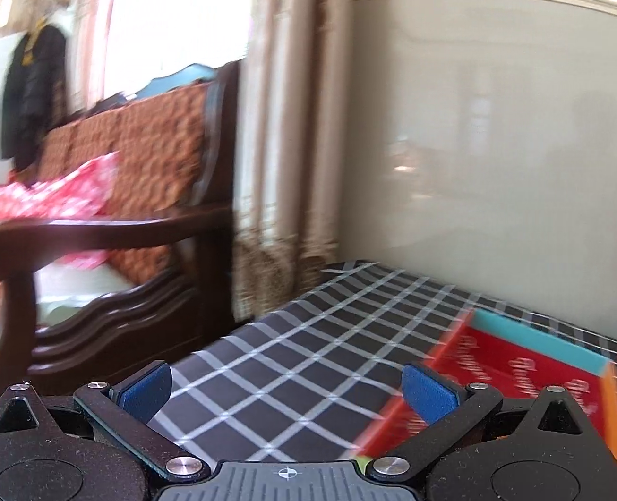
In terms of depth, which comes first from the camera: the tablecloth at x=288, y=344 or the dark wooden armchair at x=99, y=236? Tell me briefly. The tablecloth is in front.
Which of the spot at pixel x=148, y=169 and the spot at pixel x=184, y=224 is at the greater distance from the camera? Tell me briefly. The spot at pixel x=148, y=169 is deeper.
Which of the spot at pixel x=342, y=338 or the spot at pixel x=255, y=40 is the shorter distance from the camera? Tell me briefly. The spot at pixel x=342, y=338 is in front.
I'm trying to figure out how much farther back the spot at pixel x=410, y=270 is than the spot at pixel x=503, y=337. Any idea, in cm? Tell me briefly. Roughly 30.6 centimeters farther from the camera.
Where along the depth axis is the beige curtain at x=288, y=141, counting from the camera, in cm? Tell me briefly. That's 54.6 centimeters.
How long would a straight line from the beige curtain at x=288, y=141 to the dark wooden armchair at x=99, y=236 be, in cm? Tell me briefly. Around 32.5 centimeters, point to point.
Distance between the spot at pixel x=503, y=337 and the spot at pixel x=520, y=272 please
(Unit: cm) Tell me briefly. Estimated: 24.9 centimeters.
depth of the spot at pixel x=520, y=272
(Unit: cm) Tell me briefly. The spot at pixel x=520, y=272 sits about 49.4 centimeters away.
